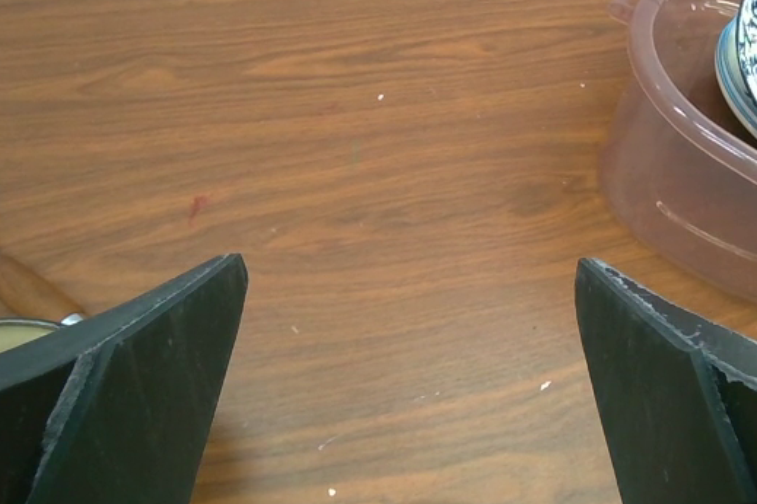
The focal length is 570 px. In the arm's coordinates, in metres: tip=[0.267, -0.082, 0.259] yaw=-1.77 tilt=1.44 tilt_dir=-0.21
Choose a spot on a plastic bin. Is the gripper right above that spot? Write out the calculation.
Plastic bin: at (695, 187)
Going straight down, the gripper lands at: (391, 441)
Offset right in the image: about 0.190 m
Offset up in the image: about 0.137 m
Image right, in the arm's axes = (cos(yaw), sin(yaw)) = (cos(-1.77), sin(-1.77)) = (-0.198, -0.980)
Image up, in the arm's axes = (-sin(yaw), cos(yaw)) = (0.980, -0.198)
Move = offset right * image right + offset up * image up = 0.190 * (-0.198, -0.980) + 0.137 * (0.980, -0.198) = (0.097, -0.213) m
Target = tip + move = (0.267, -0.082) + (0.097, -0.213) = (0.364, -0.295) m
Length of the move = sqrt(0.097^2 + (-0.213)^2) = 0.234 m
Lined up (within 0.02 m)? 0.234 >= 0.02, so no
